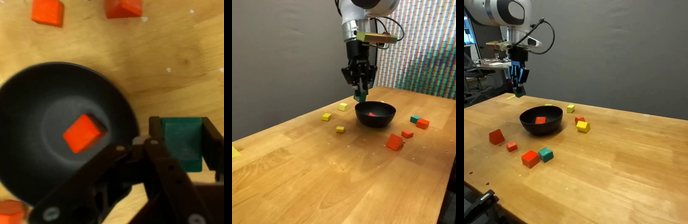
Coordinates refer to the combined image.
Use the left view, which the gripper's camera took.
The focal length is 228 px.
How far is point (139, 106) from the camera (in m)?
0.313
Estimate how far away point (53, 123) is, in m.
0.308
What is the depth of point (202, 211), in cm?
7.1
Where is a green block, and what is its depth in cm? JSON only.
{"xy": [183, 143], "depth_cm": 15.5}
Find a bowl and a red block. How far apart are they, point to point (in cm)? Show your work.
Bowl: at (19, 102), depth ≈ 26.9 cm
Red block: at (81, 133), depth ≈ 27.8 cm
Difference in the image plane ≈ 8.0 cm
Depth difference = 27.8 - 26.9 = 0.9 cm
Distance = √(difference in the image plane² + depth difference²) = √(8.0² + 0.9²) = 8.1 cm
